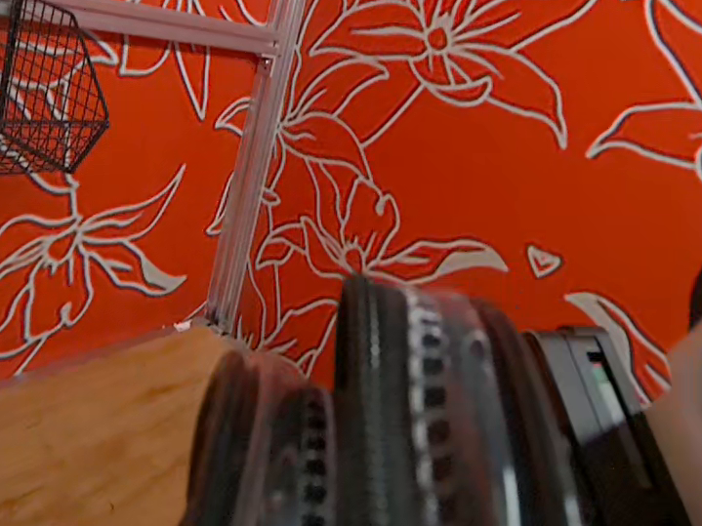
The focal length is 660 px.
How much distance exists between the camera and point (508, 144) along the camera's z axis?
764 mm

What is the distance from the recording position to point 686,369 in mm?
120

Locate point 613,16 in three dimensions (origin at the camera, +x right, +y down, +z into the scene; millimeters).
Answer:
(286, -253, 676)

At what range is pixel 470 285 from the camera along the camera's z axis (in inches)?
32.28

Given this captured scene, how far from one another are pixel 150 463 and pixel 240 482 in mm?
666

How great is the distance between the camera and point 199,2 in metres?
0.789

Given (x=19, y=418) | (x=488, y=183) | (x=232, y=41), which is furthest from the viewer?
(x=232, y=41)

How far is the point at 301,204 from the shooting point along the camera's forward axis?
0.947 metres

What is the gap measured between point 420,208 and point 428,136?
0.088 metres

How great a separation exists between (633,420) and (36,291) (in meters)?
0.743

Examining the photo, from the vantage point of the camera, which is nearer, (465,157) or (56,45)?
(56,45)

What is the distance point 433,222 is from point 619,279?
0.230 m

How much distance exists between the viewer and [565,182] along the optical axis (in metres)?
0.734

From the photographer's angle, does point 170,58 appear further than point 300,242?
No

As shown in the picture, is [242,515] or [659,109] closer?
[242,515]

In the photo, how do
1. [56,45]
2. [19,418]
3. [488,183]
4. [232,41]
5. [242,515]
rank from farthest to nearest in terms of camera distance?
[232,41] > [488,183] > [19,418] > [56,45] > [242,515]

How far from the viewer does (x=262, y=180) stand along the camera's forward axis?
0.974m

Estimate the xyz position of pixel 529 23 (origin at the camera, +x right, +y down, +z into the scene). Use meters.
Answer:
(0.208, -0.262, 0.728)

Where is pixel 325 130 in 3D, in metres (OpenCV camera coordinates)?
(-0.034, -0.179, 0.906)

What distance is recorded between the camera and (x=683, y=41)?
644 millimetres

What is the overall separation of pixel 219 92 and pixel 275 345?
1.184 ft

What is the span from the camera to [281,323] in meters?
0.996

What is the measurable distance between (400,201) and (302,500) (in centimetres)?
78.6
